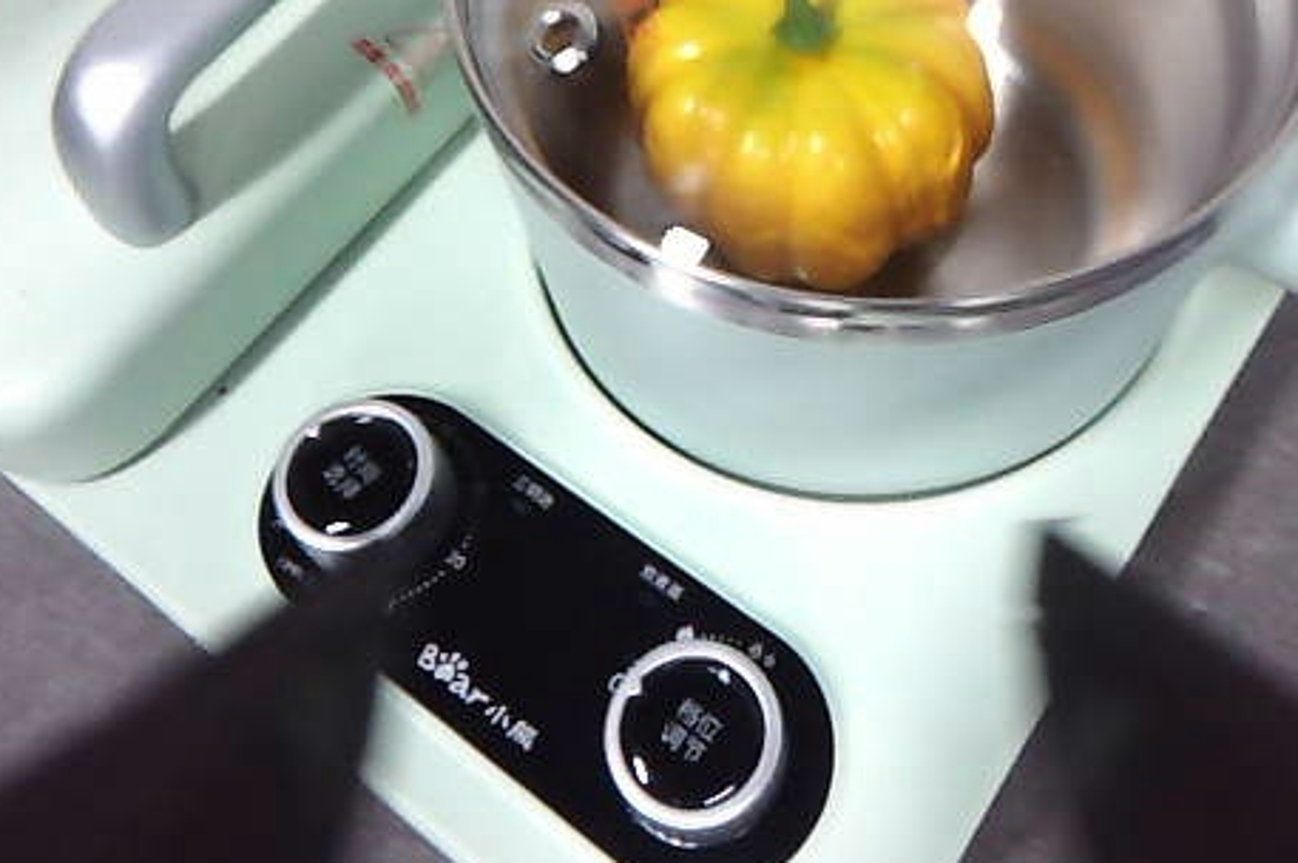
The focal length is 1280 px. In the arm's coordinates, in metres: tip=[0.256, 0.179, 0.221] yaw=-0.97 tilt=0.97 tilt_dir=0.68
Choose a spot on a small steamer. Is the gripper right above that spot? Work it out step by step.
Small steamer: at (913, 367)
Where the gripper would land: (787, 838)
Gap right in the image ~ 0.025 m
Gap up in the image ~ 0.059 m
Image right, in the arm's axes = (cos(yaw), sin(yaw)) = (cos(-0.97), sin(-0.97)) = (0.565, -0.825)
Image up, in the arm's axes = (-sin(yaw), cos(yaw)) = (0.825, 0.565)
Move = gap right * image right + gap up * image up = 0.025 * (0.565, -0.825) + 0.059 * (0.825, 0.565) = (0.063, 0.013) m
New position = tip + move = (0.256, 0.179) + (0.063, 0.013) = (0.319, 0.192) m
Distance to move = sqrt(0.063**2 + 0.013**2) = 0.064 m
Lined up (within 0.02 m)? 0.064 >= 0.02, so no
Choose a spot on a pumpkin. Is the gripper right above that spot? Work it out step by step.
Pumpkin: at (813, 109)
Where the gripper would land: (787, 838)
Gap right in the image ~ 0.011 m
Gap up in the image ~ 0.131 m
Image right, in the arm's axes = (cos(yaw), sin(yaw)) = (cos(-0.97), sin(-0.97)) = (0.565, -0.825)
Image up, in the arm's axes = (-sin(yaw), cos(yaw)) = (0.825, 0.565)
Move = gap right * image right + gap up * image up = 0.011 * (0.565, -0.825) + 0.131 * (0.825, 0.565) = (0.114, 0.065) m
New position = tip + move = (0.256, 0.179) + (0.114, 0.065) = (0.370, 0.244) m
Distance to move = sqrt(0.114**2 + 0.065**2) = 0.131 m
Lined up (within 0.02 m)? 0.131 >= 0.02, so no
